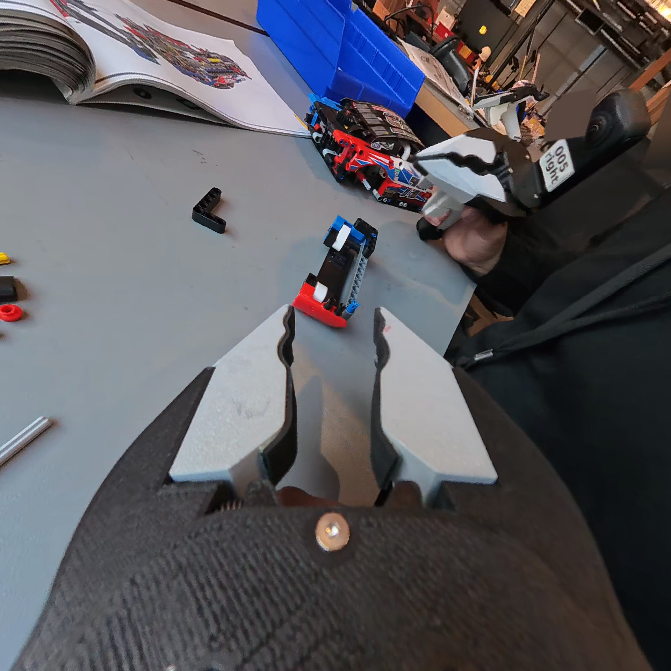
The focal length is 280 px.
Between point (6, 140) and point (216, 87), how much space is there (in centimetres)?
23.4

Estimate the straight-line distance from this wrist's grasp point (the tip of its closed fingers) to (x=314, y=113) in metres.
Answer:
0.326

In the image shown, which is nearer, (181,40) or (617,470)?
(617,470)

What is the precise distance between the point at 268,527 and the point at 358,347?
169mm

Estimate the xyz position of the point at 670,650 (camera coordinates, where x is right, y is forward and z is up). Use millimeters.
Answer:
(149, 125, -140)

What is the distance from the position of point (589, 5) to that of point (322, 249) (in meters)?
8.018

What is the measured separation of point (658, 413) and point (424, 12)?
4416mm

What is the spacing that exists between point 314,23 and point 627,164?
1.227 meters

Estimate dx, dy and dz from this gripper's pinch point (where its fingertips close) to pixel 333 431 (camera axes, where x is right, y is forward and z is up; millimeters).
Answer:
(-1, 16, -72)

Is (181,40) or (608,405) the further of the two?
(181,40)

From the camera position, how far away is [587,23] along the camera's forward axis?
471.2 cm

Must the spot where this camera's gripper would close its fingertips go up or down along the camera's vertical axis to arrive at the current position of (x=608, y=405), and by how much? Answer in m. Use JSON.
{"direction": "down", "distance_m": 0.060}

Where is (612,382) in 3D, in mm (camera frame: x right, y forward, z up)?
(182, 185, -31)

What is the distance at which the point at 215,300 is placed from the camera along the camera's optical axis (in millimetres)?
176

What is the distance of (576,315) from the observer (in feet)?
0.737

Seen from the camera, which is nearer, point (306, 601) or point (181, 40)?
point (306, 601)

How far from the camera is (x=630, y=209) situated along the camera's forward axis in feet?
3.373

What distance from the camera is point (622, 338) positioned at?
193 mm

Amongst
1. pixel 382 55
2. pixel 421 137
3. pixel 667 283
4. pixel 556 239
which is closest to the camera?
pixel 667 283

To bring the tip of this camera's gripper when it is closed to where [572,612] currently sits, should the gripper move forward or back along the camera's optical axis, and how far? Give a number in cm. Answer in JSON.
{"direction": "back", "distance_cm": 11.0}

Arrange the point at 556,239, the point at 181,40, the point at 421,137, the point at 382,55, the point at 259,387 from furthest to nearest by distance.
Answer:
the point at 556,239 > the point at 421,137 > the point at 382,55 > the point at 181,40 > the point at 259,387

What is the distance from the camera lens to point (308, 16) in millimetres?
445

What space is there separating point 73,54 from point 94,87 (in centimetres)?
2.1

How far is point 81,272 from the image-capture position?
0.146m

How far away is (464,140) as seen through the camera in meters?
0.254

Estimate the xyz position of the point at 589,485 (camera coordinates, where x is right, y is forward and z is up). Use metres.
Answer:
(0.155, 0.171, -0.092)

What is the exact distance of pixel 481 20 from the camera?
458.3cm
